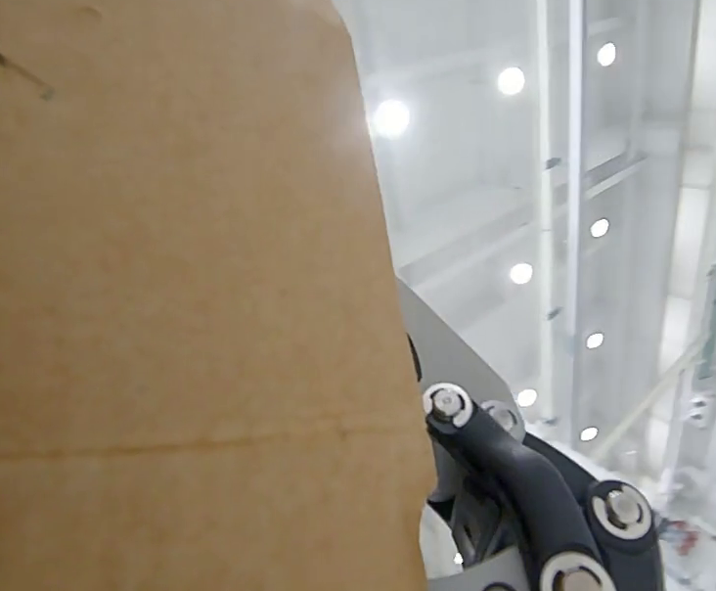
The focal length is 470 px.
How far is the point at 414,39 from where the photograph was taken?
13.818 feet

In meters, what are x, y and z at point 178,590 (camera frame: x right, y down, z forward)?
(-0.020, 0.033, 0.054)

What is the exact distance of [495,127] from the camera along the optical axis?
465.8 centimetres

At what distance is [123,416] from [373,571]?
0.036 meters

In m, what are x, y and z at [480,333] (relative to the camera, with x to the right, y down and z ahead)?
(1.512, 0.465, 5.688)

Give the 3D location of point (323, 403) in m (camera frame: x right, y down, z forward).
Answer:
(-0.005, 0.015, 0.066)

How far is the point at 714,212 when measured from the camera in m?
4.554

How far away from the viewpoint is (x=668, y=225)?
5.014 m

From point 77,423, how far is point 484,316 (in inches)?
228.33

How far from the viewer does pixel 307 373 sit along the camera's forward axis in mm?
67

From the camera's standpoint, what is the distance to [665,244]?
16.779 ft

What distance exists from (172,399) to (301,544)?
0.94 inches

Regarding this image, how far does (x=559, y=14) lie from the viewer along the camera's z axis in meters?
3.676

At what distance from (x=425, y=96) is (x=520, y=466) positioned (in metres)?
4.845

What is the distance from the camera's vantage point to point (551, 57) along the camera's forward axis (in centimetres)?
377.6

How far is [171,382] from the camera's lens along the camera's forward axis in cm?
6.1

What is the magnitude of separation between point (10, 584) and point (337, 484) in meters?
0.036
